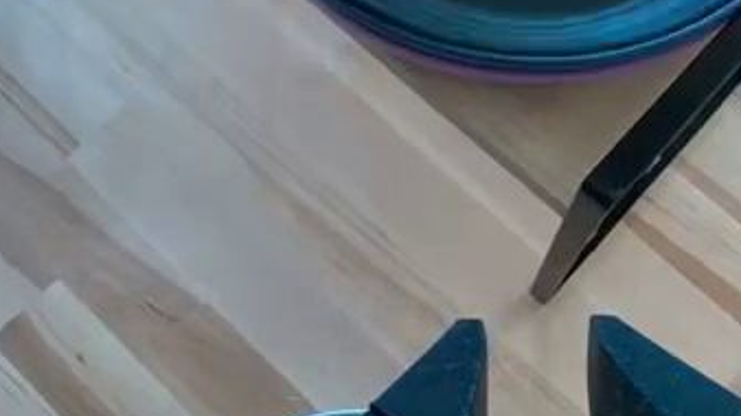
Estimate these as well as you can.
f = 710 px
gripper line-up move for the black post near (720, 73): Right: 6 cm, up: 2 cm.
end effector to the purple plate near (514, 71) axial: 12 cm.
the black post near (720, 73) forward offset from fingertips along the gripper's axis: 12 cm.
